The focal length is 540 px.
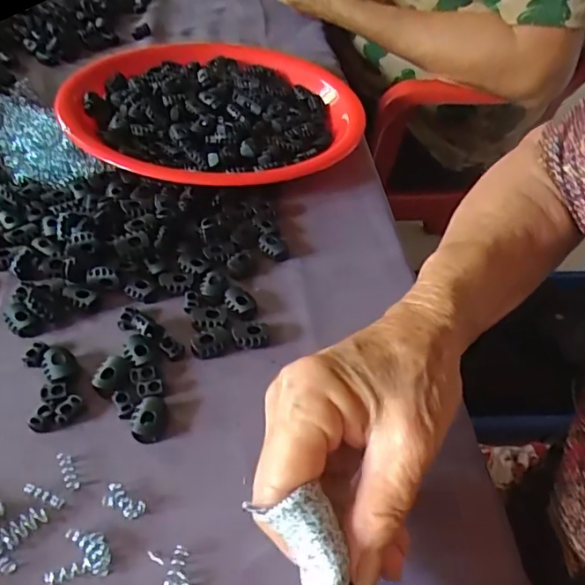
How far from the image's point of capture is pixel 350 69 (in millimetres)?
672

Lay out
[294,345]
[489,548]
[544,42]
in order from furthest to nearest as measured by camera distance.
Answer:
[544,42], [294,345], [489,548]

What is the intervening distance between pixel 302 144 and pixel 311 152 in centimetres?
1.1

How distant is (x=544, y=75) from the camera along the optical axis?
0.549 metres

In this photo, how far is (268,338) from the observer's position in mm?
319

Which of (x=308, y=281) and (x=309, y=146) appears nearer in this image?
(x=308, y=281)

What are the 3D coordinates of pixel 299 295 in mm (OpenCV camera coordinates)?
(5, 2, 356)

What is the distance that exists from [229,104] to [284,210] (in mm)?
127

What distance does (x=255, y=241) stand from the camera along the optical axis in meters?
0.377

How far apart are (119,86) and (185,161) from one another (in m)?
0.127

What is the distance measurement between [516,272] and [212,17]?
1.852 feet

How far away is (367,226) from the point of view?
1.343 feet

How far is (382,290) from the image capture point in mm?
361

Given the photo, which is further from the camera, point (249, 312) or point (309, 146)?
point (309, 146)

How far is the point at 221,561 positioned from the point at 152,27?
0.595m

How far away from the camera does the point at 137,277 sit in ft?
1.120

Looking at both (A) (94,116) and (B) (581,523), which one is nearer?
(B) (581,523)

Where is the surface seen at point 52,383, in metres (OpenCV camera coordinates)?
(-0.125, 0.047, 0.282)

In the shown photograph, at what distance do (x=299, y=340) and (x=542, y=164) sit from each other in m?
0.174

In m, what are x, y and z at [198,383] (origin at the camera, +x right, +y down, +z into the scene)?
(-0.052, 0.050, 0.299)

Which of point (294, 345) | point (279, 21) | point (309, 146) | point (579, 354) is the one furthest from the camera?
point (579, 354)

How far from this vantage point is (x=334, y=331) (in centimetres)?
33.4

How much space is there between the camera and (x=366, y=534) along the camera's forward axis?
7.68 inches
